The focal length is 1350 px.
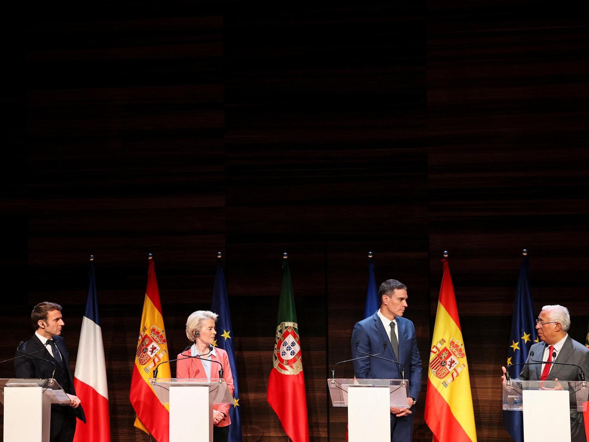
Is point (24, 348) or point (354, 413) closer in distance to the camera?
point (354, 413)

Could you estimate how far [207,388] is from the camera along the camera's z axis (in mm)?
7595

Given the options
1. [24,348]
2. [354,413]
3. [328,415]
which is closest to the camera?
[354,413]

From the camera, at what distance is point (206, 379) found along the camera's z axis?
787 cm

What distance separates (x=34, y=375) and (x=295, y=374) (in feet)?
7.58

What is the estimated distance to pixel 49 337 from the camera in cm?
968

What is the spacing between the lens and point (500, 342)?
11.2m

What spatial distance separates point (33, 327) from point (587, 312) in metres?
4.42

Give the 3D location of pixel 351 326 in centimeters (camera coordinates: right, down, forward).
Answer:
(48, 89, 1147)

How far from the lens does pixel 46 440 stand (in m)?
8.23

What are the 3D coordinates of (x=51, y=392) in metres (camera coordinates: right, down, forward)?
(-1.48, 1.04, 8.22)

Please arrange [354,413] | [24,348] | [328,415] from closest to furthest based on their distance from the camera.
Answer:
[354,413] → [24,348] → [328,415]

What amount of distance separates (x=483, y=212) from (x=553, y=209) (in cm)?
59

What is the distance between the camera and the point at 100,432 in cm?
1090

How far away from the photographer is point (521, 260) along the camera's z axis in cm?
1123

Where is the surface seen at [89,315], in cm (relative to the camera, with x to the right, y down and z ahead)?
(-168, 78, 1114)

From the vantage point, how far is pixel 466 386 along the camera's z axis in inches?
410

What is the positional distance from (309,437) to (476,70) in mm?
3416

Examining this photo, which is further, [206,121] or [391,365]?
[206,121]

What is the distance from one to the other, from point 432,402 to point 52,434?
295 cm

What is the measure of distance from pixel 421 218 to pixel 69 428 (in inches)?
145

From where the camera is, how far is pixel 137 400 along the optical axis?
10.8m
